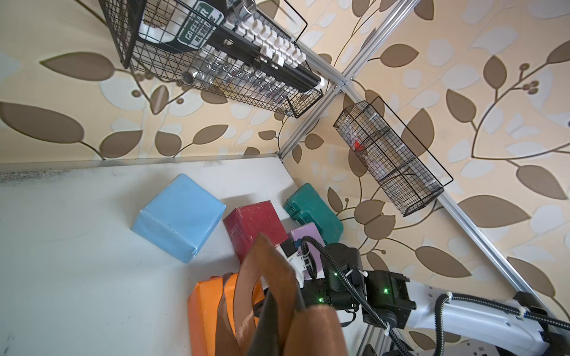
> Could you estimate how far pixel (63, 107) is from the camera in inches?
14.0
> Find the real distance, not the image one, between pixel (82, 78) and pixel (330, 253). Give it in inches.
20.7
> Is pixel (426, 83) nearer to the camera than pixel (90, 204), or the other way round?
pixel (90, 204)
